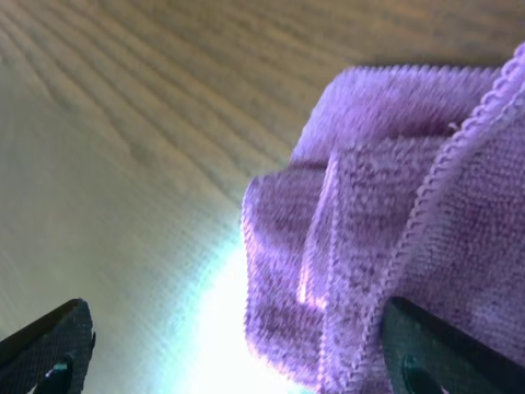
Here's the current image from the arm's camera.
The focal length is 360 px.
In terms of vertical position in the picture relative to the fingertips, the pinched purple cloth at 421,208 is further up.
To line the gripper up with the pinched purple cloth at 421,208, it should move 2.1 in to the right and 1.1 in up.
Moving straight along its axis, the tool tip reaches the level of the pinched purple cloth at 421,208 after 0.7 in.
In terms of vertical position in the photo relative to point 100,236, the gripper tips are further down.
